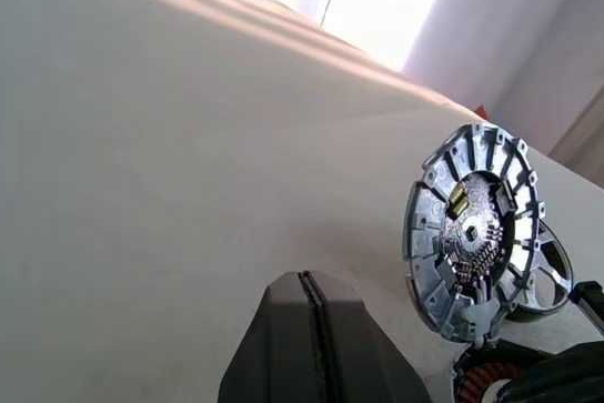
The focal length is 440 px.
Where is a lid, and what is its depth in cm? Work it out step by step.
Pixel: (474, 210)
Edges: (450, 338), (494, 125)
Span in the image = √((494 − 450)² + (338 − 125)²) = 217 px
Physical span ≈ 9.4 cm
Depth = focal length × physical span ÷ span in the image = 440 × 9.4 ÷ 217 = 19.1 cm
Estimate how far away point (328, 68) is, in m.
0.574
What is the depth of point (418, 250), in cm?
16.9
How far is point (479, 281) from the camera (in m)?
0.200
